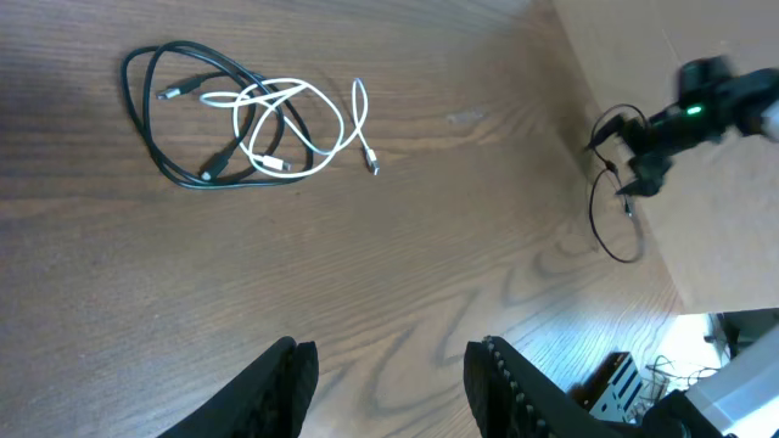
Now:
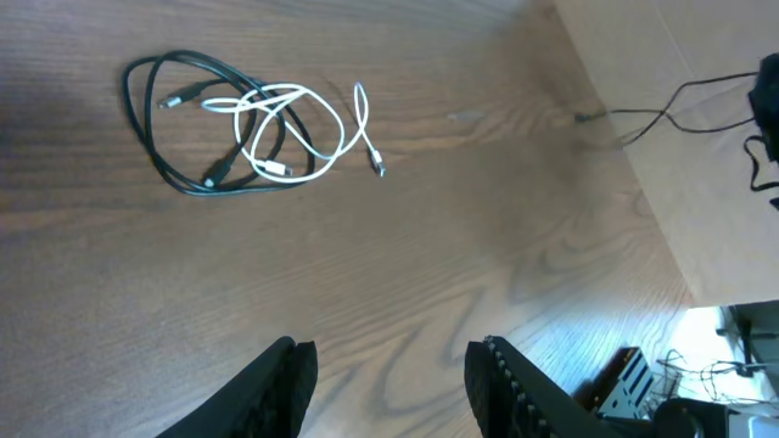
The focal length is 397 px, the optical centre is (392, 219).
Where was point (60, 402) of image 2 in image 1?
[49, 393]
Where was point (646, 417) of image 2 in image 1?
[634, 421]
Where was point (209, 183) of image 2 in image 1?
[206, 176]
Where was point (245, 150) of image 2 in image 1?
[243, 144]
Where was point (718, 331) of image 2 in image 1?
[706, 338]
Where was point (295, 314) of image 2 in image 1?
[289, 310]
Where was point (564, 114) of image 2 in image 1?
[562, 119]
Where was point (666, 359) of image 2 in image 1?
[654, 364]
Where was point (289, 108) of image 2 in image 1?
[288, 104]
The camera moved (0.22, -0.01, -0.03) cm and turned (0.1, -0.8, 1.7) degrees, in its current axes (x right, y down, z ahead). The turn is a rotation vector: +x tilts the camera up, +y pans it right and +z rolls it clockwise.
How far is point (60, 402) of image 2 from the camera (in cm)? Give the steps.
In image 1: (49, 393)
Lens distortion: small
With the camera's turn undone = (49, 393) rotated by (-0.1, 0.8, -1.7) degrees = (64, 402)
Disparity in x = 64 - 60 = 4 px, too small to triangulate
Estimated depth ~ 23.9 cm
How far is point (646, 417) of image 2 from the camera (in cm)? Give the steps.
In image 1: (634, 421)
Lens distortion: small
With the camera's turn undone = (634, 421) rotated by (-0.1, 0.8, -1.7) degrees = (648, 416)
Disparity in x = 648 - 646 = 2 px, too small to triangulate
Estimated depth ~ 58.1 cm
